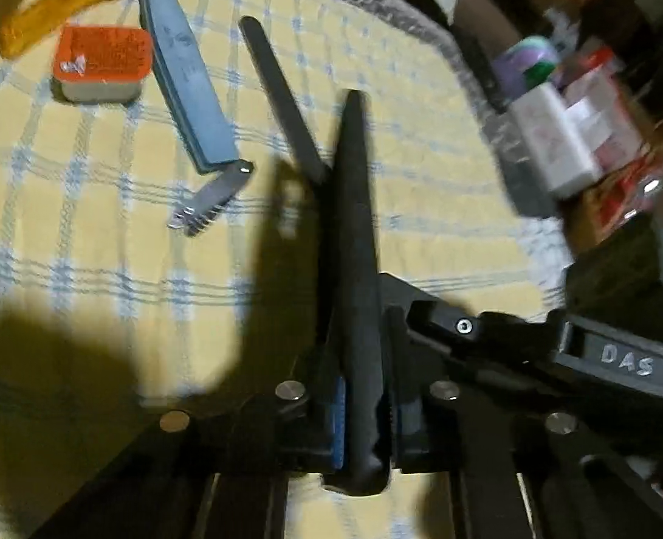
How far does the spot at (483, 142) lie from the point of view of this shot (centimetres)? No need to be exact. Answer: That's 41 centimetres.
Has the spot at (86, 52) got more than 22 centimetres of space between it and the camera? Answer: no
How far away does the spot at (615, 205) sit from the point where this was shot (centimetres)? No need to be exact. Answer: Depth: 45 centimetres.
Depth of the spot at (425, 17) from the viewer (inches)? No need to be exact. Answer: I'd estimate 20 inches.
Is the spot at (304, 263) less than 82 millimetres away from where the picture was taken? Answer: no
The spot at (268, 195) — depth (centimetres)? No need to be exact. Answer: 20 centimetres from the camera.
